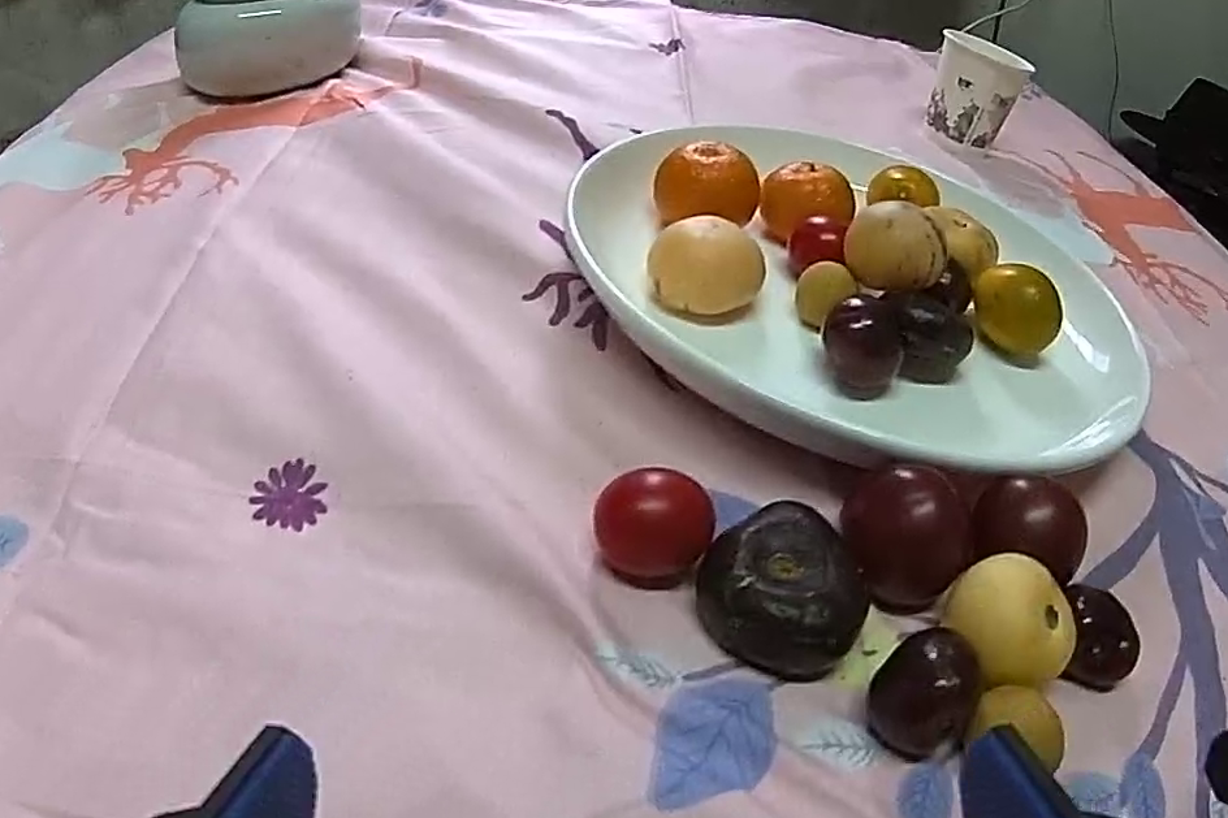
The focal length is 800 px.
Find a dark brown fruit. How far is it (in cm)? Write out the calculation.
Pixel: (782, 589)
Edge pixels: (735, 524), (828, 674)
Apparent span = √((828 − 735)² + (674 − 524)²) = 176 px
True span ≈ 4.7 cm
Distance from the camera = focal length × true span / apparent span = 800 × 4.7 / 176 = 21.4 cm
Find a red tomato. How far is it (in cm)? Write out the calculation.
Pixel: (652, 524)
Edge pixels: (654, 467), (654, 589)
Apparent span = 589 − 467 = 122 px
True span ≈ 3.3 cm
Distance from the camera = focal length × true span / apparent span = 800 × 3.3 / 122 = 21.6 cm
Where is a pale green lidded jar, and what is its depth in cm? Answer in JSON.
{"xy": [268, 24], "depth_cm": 41.7}
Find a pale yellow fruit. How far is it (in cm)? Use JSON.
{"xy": [1010, 618], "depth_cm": 19.0}
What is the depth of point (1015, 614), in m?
0.191
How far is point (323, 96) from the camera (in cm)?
44.4
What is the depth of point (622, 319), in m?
0.254
